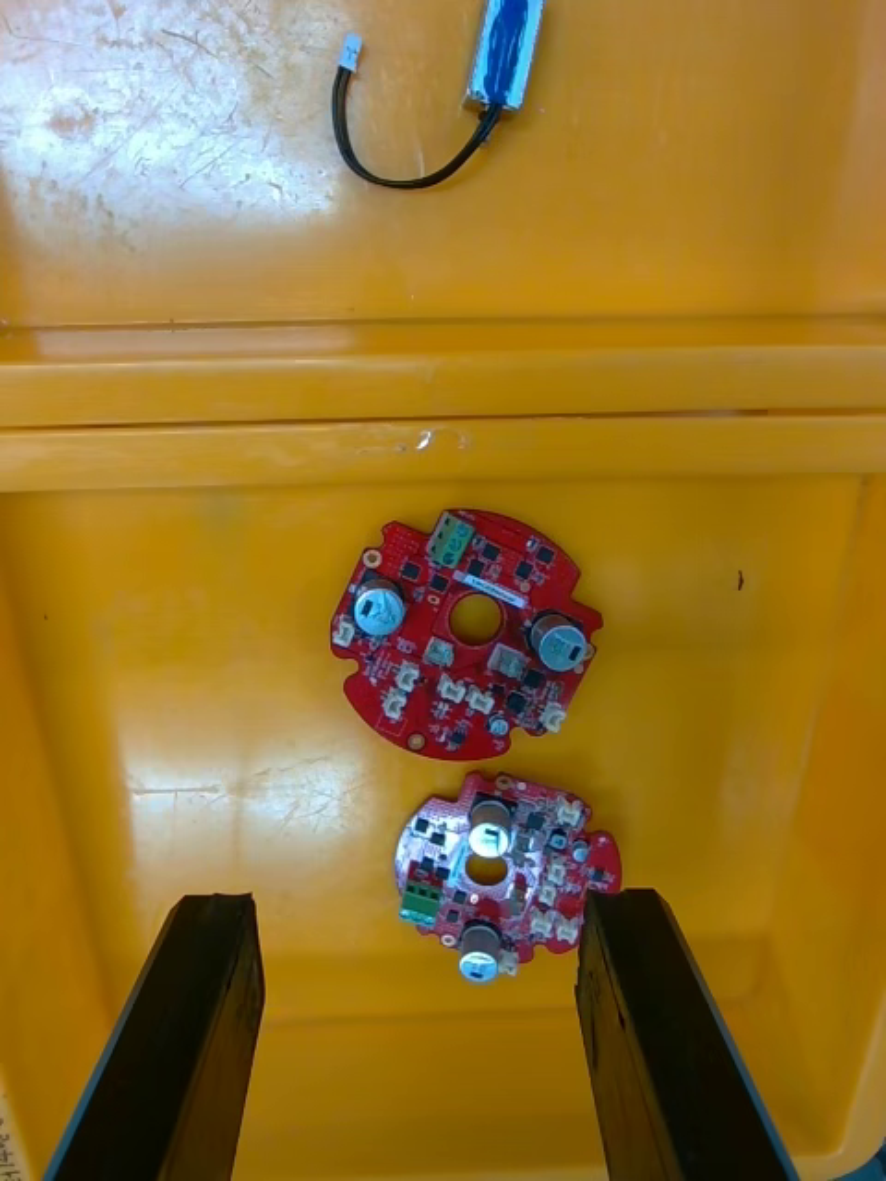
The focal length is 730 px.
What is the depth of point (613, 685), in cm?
27.7
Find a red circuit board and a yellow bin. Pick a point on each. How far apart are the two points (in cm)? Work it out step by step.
Red circuit board: at (423, 687), depth ≈ 25.8 cm
Yellow bin: at (669, 314), depth ≈ 22.9 cm
Gap across the image ≈ 14.5 cm
Depth gap = 25.8 − 22.9 = 2.9 cm
Distance = √(gap across the image² + depth gap²) = √(14.5² + 2.9²) = 14.8 cm
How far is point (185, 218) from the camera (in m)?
0.214
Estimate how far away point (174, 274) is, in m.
0.220
